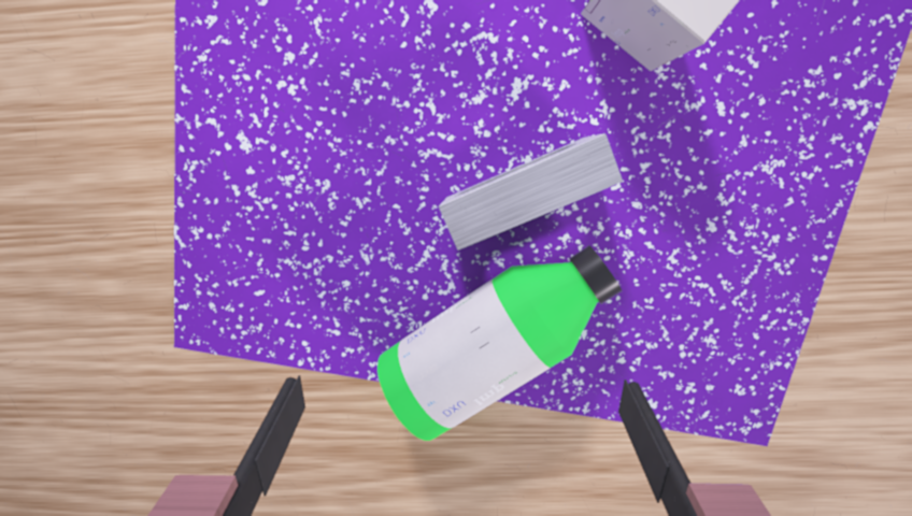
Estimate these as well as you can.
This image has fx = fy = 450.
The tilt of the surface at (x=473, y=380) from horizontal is 4 deg.
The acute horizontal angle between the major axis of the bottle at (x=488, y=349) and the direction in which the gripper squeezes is 36 deg.
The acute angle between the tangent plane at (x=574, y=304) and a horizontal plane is 31 deg.
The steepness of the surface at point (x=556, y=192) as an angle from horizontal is 0 deg.
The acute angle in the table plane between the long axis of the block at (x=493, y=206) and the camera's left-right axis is 24 deg.
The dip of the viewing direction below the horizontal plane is 77 deg.
